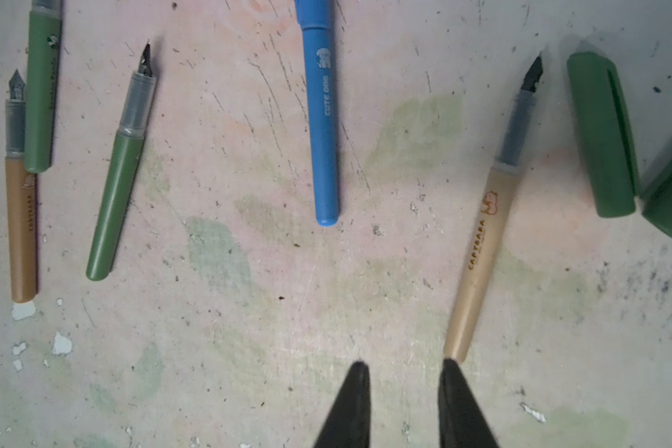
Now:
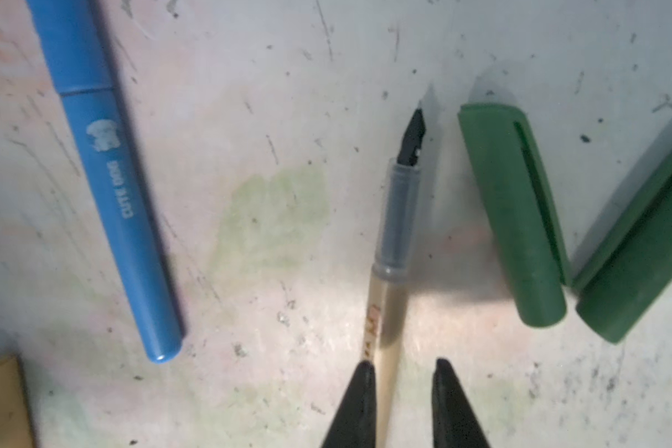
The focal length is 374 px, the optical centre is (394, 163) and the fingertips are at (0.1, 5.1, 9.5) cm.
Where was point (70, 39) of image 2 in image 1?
out of view
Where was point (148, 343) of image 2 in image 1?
[319, 210]
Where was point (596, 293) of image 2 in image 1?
[660, 201]
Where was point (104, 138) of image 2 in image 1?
[324, 60]
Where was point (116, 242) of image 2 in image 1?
[314, 132]
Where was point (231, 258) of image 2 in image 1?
[384, 157]
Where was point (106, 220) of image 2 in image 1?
[312, 116]
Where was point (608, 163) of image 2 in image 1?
out of view
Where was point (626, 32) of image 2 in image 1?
out of view
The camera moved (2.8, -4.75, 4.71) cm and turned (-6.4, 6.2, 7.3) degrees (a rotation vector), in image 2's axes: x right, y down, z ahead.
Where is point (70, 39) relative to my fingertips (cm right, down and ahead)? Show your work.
Same point in image 1: out of view, so can't triangulate
Estimated depth ≈ 9.9 cm
Right of the camera ≈ -8.7 cm
Down from the camera ≈ -3.1 cm
From the fingertips = (right, down, depth) − fingertips = (-8.7, -3.1, 9.9) − (0.1, 5.1, 9.5) = (-8.8, -8.2, 0.4) cm
If I closed now, would that point be between the fingertips? no
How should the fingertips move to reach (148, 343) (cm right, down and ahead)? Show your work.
Same point in image 1: (319, 210)
Lens distortion: small
Corrected for the turn = (319, 210) rotated by (6.4, -6.2, -7.3) degrees = (281, 181)
Disparity in y = 181 − 343 = -162 px
Pixels from centre = 181 − 163 = 18 px
Depth = (focal length × move down − pixels from centre × move ahead) / disparity = (374 × (-4.75) − 18 × 4.71) / (-162) = (-1776.5 − 84.78) / (-162) = -1861.28 / (-162) = 11.5 cm
Right of the camera ≈ -7.6 cm
Down from the camera ≈ 5.2 cm
From the fingertips = (right, down, depth) − fingertips = (-7.6, 5.2, 11.5) − (0.1, 5.1, 9.5) = (-7.7, 0.1, 2.0) cm
If I closed now, would that point be between the fingertips? no
